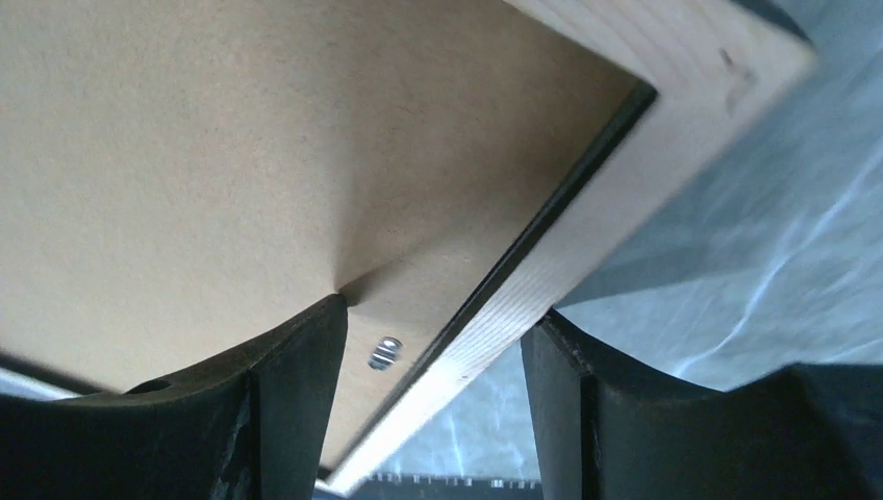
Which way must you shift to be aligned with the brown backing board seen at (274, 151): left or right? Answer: left
